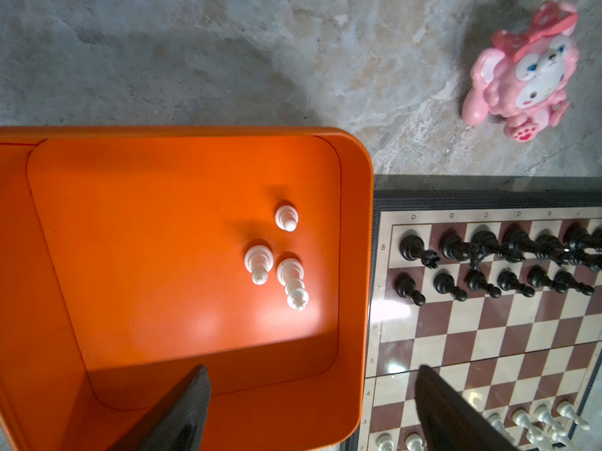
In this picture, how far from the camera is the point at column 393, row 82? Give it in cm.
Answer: Approx. 17.0 cm.
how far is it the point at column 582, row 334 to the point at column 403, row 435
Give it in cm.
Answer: Approx. 20.5 cm.
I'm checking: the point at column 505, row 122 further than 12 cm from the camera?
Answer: Yes.
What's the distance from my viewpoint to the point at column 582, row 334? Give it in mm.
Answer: Approx. 241 mm.
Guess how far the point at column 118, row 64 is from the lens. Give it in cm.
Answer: Approx. 14.5 cm.
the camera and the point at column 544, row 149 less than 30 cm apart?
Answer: Yes.
